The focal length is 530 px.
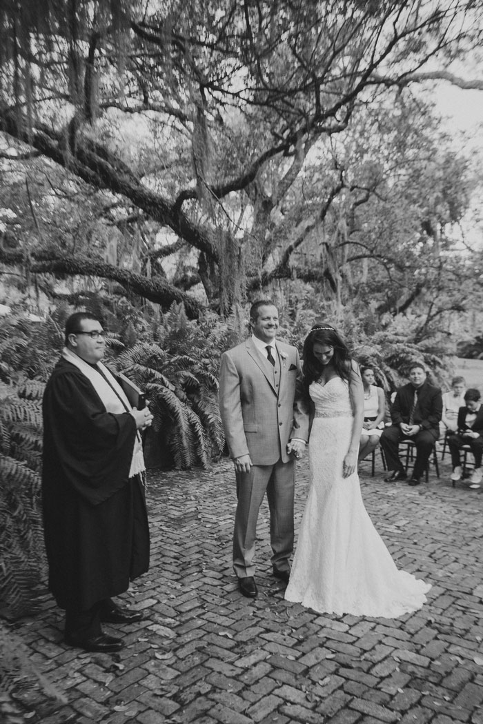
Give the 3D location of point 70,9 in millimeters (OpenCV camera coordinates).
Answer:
(-1052, -2166, 3229)

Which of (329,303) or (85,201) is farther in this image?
(329,303)

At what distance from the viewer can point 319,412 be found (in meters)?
3.81

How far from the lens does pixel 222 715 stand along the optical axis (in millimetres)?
2396

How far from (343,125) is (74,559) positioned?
308 inches

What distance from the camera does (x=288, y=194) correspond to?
1305cm

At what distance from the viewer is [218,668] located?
277 centimetres

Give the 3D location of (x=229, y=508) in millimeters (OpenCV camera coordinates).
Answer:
(-133, 1609, 5773)

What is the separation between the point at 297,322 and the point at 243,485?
8542mm

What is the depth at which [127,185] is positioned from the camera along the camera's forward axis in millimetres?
7793

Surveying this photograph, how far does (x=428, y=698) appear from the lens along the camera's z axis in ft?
8.20

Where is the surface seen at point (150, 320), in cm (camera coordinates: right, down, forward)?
(-148, -67, 859)

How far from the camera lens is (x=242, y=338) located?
8.73 m

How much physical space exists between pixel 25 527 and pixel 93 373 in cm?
141

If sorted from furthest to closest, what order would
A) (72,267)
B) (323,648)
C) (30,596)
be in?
(72,267)
(30,596)
(323,648)

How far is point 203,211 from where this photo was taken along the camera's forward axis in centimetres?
775

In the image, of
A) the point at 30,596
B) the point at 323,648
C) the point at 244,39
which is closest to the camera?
the point at 323,648

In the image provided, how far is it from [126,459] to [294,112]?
5481mm

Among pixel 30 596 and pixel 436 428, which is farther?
pixel 436 428

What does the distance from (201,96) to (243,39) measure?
0.98 meters

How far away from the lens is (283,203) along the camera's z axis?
12.7m

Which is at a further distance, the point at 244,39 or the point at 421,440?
the point at 421,440

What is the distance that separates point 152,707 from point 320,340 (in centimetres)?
233
